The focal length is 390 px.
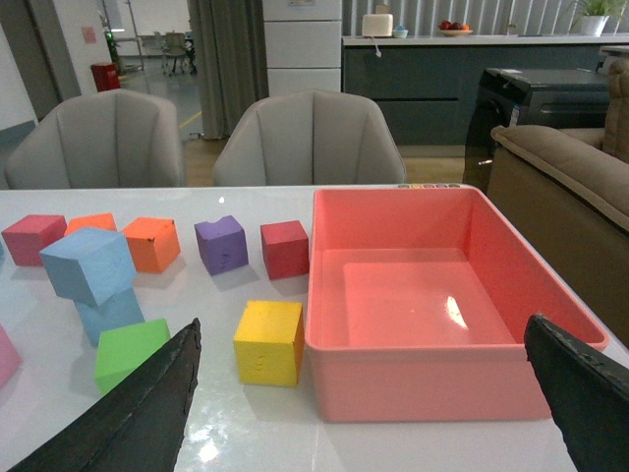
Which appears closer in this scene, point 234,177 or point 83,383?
point 83,383

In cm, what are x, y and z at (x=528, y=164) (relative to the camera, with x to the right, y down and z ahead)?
(78.6, -28.1, 143.4)

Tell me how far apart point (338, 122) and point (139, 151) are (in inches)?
21.59

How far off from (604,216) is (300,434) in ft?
3.52

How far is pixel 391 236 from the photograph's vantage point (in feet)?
2.03

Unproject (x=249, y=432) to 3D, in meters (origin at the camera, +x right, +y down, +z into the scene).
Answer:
(-0.062, 0.179, 0.363)

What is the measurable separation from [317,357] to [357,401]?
69 mm

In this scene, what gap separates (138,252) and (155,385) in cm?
54.5

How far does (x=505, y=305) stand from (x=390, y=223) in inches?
8.09

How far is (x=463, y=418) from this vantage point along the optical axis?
36.0 centimetres

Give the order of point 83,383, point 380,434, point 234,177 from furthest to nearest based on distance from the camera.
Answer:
point 234,177 → point 83,383 → point 380,434

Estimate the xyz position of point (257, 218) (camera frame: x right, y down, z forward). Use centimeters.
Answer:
(-11.0, -4.2, 74.4)

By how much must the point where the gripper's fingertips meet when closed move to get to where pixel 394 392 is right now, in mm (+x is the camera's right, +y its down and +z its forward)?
(60, 108, 236)

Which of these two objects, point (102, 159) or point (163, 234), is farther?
point (102, 159)

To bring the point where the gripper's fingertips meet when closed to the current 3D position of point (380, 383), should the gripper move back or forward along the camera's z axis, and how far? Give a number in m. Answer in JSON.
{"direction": "forward", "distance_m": 0.227}

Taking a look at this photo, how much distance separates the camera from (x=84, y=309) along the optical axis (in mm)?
426

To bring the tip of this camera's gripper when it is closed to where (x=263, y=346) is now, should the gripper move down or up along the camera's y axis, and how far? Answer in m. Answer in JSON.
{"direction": "down", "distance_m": 0.079}

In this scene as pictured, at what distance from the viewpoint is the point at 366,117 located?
1016mm

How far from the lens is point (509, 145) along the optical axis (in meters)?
1.55

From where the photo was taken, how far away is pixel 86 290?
1.326 feet

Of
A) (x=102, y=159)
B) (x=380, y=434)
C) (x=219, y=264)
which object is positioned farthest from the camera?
(x=102, y=159)

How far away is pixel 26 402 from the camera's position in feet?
1.30

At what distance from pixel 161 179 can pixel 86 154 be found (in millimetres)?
250

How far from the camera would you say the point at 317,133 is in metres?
1.06

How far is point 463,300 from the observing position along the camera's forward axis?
515 millimetres

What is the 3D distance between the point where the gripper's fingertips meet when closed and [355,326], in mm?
390

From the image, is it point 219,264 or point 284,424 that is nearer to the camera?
point 284,424
